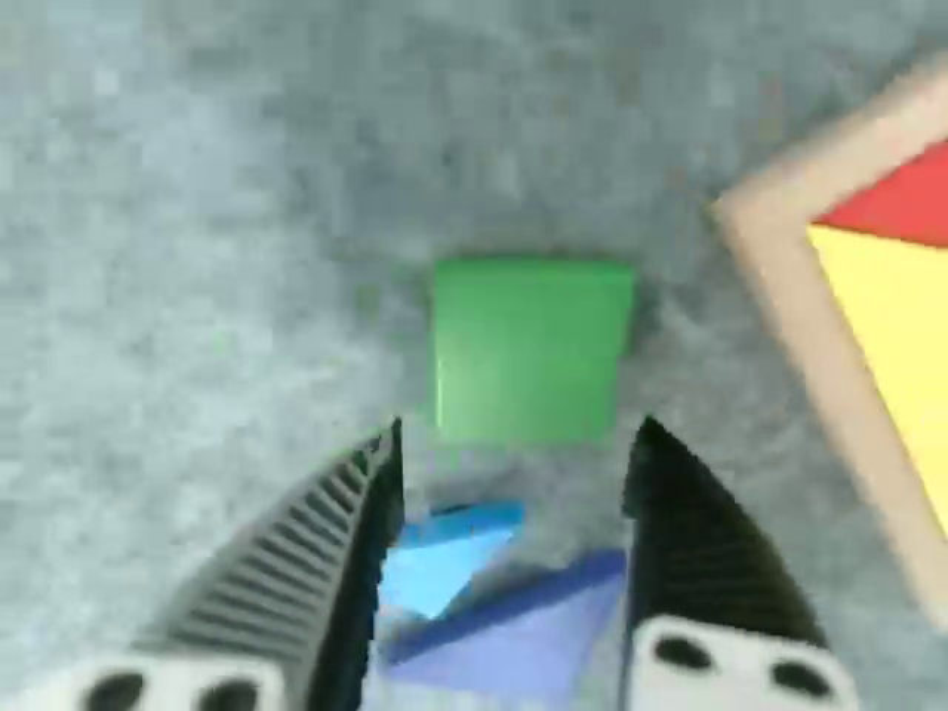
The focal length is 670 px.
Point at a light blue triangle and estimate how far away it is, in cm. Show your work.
Pixel: (446, 556)
Edge pixels: (417, 522), (472, 577)
Span in the image = sqrt((472 - 417)**2 + (577 - 522)**2) = 78 px
Real span ~ 1.7 cm
Depth = focal length * real span / span in the image = 670 * 1.7 / 78 = 14.6 cm
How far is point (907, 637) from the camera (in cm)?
16.4
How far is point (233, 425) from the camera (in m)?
0.139
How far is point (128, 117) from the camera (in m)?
0.114
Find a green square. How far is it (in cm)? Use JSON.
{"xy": [532, 348], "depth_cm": 12.4}
